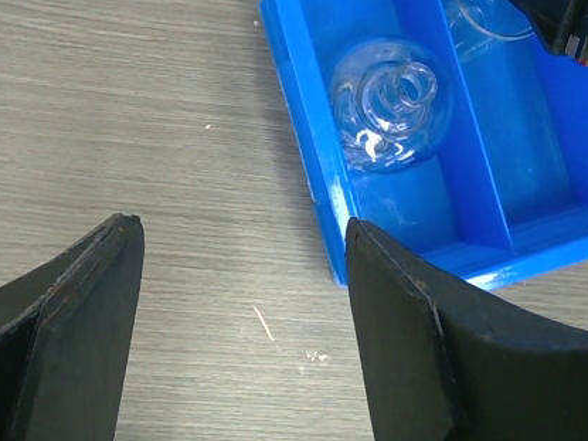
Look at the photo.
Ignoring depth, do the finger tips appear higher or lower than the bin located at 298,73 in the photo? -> lower
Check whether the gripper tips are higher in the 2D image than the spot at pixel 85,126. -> no
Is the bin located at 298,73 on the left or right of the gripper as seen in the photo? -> right
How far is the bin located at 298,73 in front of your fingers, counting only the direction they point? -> ~122mm
